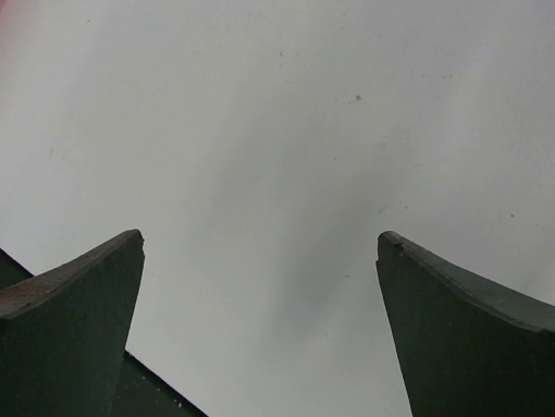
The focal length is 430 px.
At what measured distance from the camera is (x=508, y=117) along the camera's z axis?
27.5 centimetres

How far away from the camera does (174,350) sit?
0.310 metres

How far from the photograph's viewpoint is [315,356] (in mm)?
285

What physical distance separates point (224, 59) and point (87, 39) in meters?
0.138

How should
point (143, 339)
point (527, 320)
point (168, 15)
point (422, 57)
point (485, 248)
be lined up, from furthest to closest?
point (168, 15), point (143, 339), point (422, 57), point (485, 248), point (527, 320)

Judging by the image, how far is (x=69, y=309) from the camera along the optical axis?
0.092 metres

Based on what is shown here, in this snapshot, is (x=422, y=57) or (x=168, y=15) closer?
(x=422, y=57)

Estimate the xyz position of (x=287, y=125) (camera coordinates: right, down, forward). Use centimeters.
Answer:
(0.7, -6.1, 31.1)

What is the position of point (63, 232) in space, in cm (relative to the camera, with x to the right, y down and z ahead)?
(-17.8, 2.0, 34.7)

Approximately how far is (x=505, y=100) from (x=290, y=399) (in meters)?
0.240

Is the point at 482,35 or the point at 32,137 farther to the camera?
the point at 32,137

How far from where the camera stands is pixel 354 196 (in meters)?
0.292

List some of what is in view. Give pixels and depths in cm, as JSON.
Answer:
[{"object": "table", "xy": [268, 92], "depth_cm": 31.8}]

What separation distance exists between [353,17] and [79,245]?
0.278m

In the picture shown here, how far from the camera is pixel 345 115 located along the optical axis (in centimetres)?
30.1

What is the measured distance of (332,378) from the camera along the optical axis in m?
0.281

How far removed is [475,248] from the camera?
270 mm

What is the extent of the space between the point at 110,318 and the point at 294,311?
189 mm
